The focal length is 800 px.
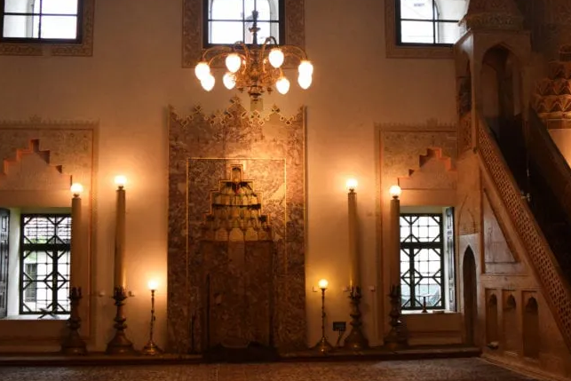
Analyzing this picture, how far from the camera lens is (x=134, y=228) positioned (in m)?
10.0

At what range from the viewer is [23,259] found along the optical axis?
10.5m

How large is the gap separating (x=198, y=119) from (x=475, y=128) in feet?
11.3

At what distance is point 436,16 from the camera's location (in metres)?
10.9

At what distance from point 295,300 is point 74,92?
12.4 ft

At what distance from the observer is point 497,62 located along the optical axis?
33.5 feet

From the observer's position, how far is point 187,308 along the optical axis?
9.91 meters

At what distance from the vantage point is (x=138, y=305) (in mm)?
9926

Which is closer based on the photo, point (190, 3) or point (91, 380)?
point (91, 380)

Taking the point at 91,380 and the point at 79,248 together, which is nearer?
the point at 91,380

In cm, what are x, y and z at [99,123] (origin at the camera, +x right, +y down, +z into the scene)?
(-232, -84, 1013)

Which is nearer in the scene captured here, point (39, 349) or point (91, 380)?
point (91, 380)

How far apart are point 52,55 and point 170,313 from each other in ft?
11.7

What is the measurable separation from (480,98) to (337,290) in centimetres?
297

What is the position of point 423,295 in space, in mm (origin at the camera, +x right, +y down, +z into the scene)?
(1815, 1381, 10538)

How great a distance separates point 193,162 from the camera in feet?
33.2

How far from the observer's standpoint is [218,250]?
1007 centimetres

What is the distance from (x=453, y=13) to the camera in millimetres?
10820

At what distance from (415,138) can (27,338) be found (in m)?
5.38

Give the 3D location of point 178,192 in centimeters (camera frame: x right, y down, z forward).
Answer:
(-132, 2, 1006)

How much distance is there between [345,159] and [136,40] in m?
3.06
